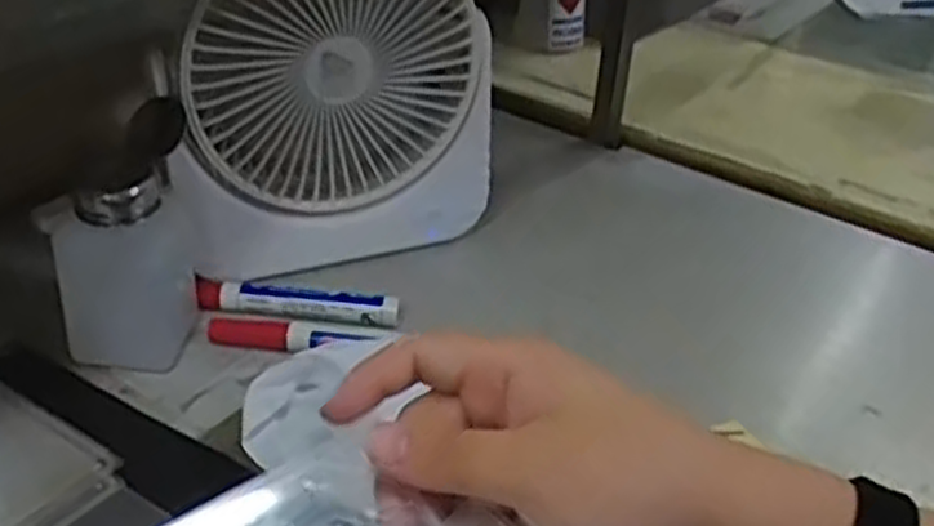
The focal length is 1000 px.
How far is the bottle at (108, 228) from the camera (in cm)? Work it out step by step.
Opposite edges: (148, 100), (166, 371)
Real size ≈ 13.6 cm
Size in pixels = √((166 - 148)² + (371 - 100)²) = 272 px
Depth = focal length · real size / size in pixels = 1000 · 13.6 / 272 = 50.0 cm
